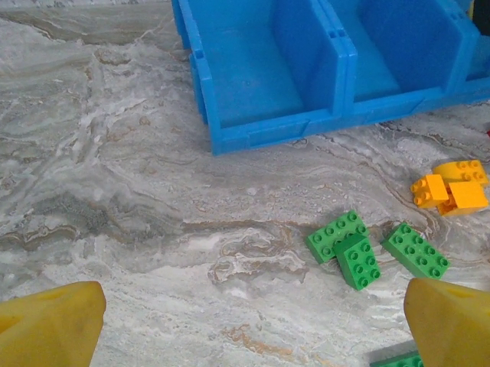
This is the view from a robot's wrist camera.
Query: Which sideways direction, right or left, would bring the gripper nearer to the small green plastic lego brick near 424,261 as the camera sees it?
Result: right
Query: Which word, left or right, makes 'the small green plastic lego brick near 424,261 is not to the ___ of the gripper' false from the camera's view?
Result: right
